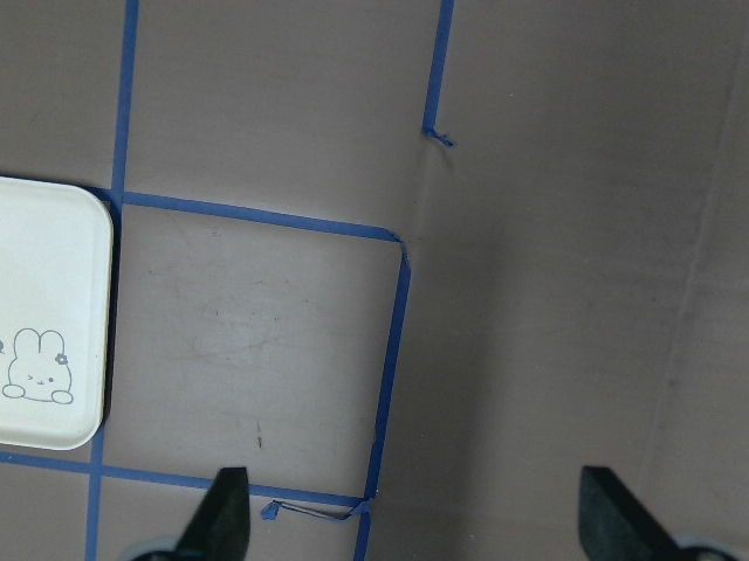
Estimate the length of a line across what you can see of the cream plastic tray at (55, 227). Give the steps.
Actual span ≈ 22.5 cm
Edges: (56, 185), (56, 448)
Apparent span = 448 - 185 = 263 px
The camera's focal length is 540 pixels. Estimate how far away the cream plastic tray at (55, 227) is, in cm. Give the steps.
Depth = focal length × actual span / apparent span = 540 × 22.5 / 263 = 46.2 cm
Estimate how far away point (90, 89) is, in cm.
42.6
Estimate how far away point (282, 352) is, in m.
0.462
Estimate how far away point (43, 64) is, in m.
0.422
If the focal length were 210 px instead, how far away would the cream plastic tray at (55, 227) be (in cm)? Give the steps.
Depth = focal length × actual span / apparent span = 210 × 22.5 / 263 = 18.0 cm
